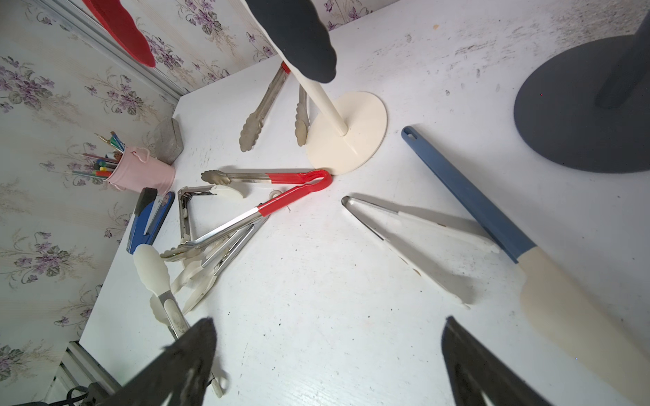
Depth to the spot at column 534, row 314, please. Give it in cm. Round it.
20 centimeters

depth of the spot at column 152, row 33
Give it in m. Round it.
0.62 meters

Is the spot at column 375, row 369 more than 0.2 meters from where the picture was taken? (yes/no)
yes

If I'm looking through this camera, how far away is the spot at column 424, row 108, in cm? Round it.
32 centimeters

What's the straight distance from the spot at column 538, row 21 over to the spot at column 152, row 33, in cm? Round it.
83 centimeters

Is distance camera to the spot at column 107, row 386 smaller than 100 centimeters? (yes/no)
yes

